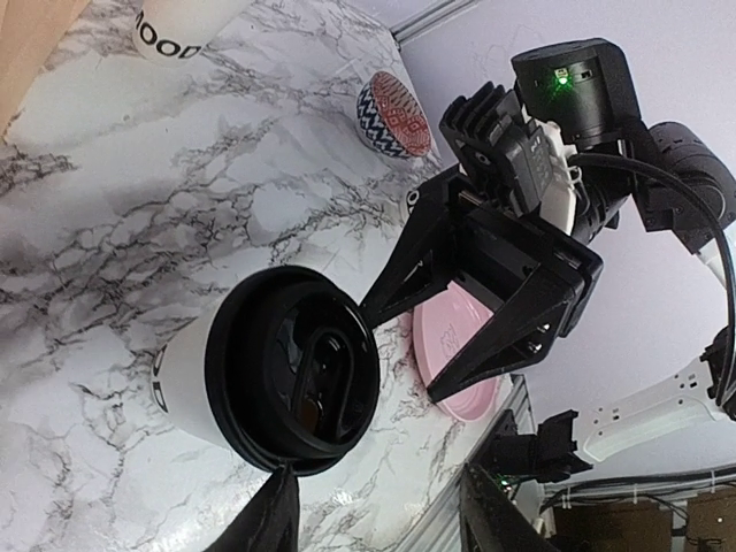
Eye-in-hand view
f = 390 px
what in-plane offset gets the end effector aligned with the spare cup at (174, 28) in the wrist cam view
left by 147 mm, up by 166 mm
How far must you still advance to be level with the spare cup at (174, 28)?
around 208 mm
